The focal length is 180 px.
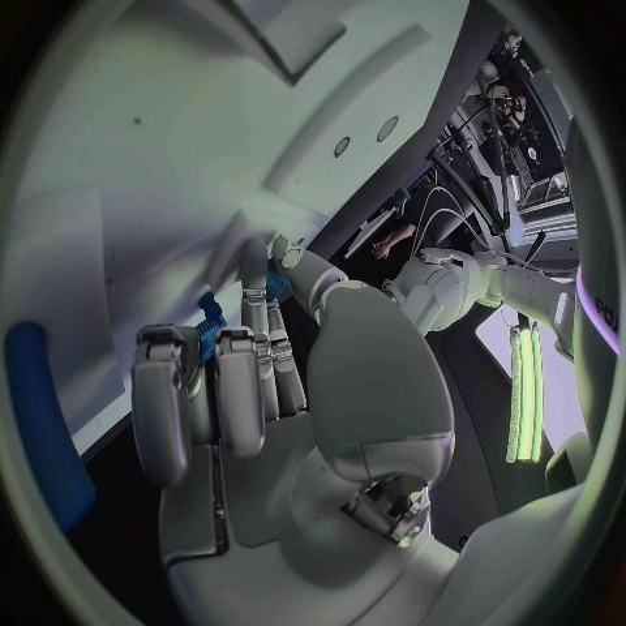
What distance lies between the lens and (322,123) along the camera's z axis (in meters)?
0.07

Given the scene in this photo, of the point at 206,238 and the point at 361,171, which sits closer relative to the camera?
the point at 206,238

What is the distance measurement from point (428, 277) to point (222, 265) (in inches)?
10.28

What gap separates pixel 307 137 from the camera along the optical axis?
0.07 metres

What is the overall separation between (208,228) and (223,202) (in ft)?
0.04

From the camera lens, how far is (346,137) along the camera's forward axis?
8.1 centimetres

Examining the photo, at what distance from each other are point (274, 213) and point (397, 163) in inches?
10.40

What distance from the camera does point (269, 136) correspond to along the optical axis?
0.196ft

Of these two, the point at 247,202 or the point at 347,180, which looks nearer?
the point at 247,202

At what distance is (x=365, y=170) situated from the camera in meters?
0.15

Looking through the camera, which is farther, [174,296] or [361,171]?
[361,171]

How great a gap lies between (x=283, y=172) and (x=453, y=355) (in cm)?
260.5

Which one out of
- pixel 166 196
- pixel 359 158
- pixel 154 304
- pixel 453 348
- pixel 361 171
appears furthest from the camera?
pixel 453 348

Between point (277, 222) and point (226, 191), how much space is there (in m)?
0.05

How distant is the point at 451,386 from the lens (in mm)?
1562

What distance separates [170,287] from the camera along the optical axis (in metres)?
0.08

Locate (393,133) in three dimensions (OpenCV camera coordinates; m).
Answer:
(0.075, -0.126, 0.114)

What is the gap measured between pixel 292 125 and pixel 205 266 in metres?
0.08

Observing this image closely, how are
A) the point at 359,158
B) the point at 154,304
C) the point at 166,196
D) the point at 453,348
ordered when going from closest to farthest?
the point at 166,196
the point at 154,304
the point at 359,158
the point at 453,348

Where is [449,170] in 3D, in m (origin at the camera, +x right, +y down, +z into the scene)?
(0.443, -0.356, 0.375)

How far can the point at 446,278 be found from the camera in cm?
20.3

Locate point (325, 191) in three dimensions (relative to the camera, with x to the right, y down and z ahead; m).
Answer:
(0.014, -0.074, 0.122)

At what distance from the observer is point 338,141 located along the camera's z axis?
0.08m
